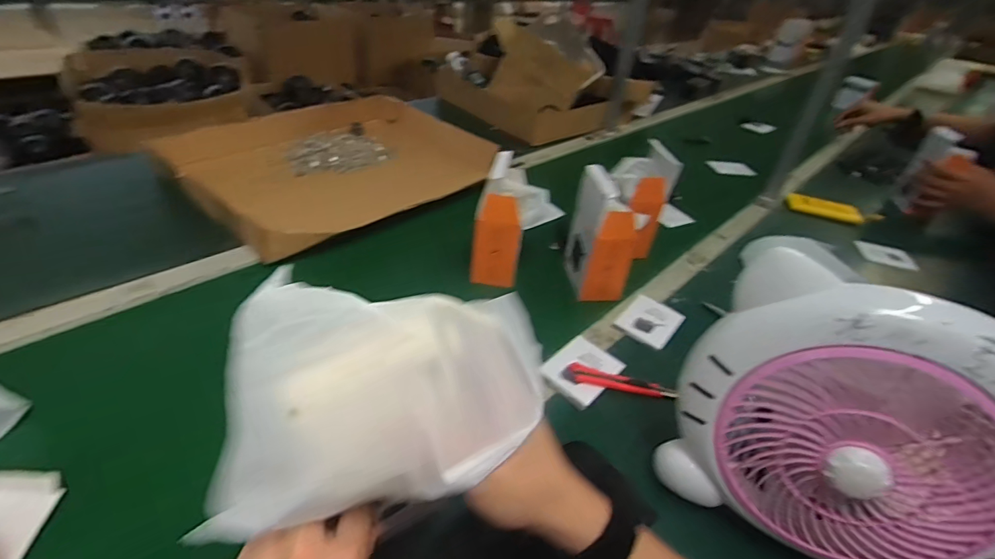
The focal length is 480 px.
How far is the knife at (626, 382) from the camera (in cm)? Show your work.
Opposite edges: (564, 369), (676, 398)
Actual size parallel to the image plane ≈ 13.6 cm
Apparent size = √((676 - 564)² + (398 - 369)²) = 116 px
Distance from the camera = focal length · actual size / apparent size = 480 · 13.6 / 116 = 56.3 cm
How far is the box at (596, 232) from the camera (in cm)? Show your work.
Opposite edges: (608, 172), (578, 300)
Actual size parallel to the image plane ≈ 18.9 cm
Apparent size = √((608 - 578)² + (300 - 172)²) = 131 px
Distance from the camera = focal length · actual size / apparent size = 480 · 18.9 / 131 = 69.3 cm
